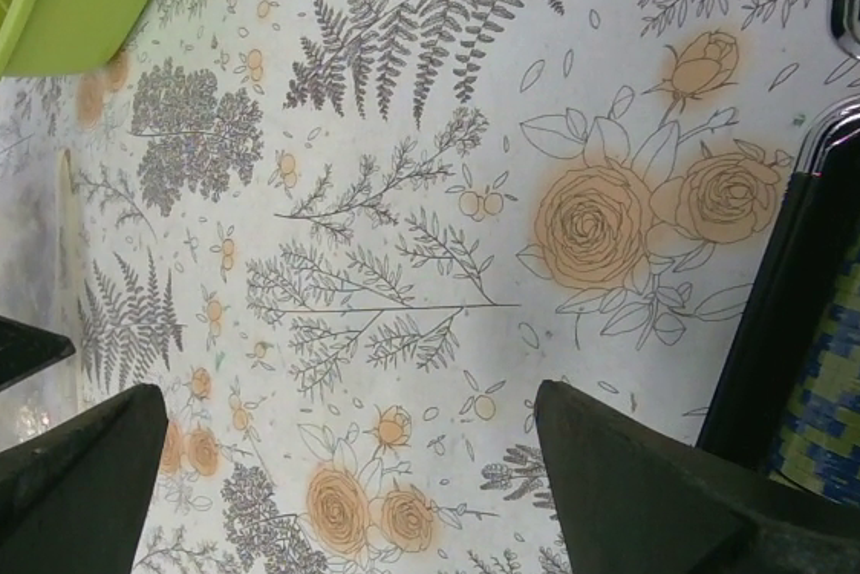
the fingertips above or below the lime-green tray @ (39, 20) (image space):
below
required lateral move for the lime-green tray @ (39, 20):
left
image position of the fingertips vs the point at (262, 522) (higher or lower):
higher
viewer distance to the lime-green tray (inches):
14
